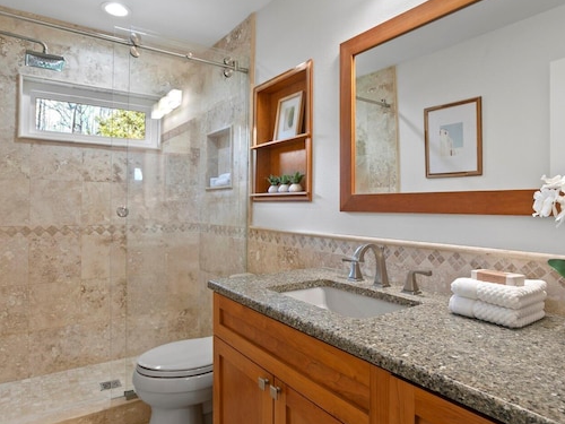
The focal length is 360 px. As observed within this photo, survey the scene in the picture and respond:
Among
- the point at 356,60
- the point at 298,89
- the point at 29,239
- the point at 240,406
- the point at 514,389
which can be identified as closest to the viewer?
the point at 514,389

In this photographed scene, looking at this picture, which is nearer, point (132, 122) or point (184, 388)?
point (184, 388)

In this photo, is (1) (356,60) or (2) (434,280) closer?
(2) (434,280)

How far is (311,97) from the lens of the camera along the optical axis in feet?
6.11

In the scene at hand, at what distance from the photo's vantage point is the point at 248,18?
241 centimetres

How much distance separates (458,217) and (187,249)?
66.5 inches

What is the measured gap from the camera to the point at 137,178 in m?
2.21

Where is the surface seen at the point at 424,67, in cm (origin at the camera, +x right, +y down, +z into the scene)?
(54, -55, 134)

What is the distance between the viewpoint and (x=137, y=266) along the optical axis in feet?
7.33

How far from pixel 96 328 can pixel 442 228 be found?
2475 millimetres

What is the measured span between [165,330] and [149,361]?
555 millimetres

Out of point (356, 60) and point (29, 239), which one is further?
point (29, 239)

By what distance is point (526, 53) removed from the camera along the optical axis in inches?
42.2

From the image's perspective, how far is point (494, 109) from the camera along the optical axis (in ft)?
3.77

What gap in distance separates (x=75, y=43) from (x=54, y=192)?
1.08m

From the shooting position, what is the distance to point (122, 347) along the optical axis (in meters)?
2.67

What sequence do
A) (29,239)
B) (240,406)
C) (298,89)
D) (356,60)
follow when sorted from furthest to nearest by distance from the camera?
1. (29,239)
2. (298,89)
3. (356,60)
4. (240,406)

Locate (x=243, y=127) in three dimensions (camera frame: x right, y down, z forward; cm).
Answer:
(-26, -57, 241)

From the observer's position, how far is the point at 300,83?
204 centimetres

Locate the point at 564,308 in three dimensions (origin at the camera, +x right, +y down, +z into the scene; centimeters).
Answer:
(78, 26, 99)

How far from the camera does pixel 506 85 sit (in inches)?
44.0

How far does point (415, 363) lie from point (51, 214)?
2.60m

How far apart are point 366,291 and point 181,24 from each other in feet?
7.26
